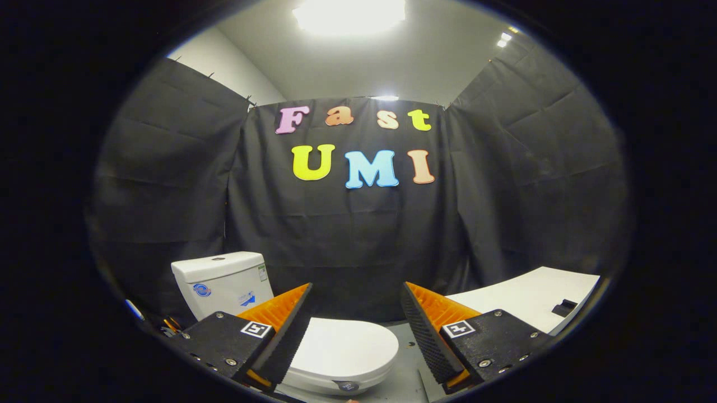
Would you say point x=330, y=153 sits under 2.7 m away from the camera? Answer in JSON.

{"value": true}

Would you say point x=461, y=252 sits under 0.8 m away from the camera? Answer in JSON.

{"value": false}

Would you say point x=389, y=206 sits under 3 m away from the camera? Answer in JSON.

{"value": true}

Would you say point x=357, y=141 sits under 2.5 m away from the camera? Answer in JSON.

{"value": true}

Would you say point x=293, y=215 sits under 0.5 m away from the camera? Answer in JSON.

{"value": false}

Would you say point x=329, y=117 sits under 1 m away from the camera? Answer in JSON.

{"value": false}

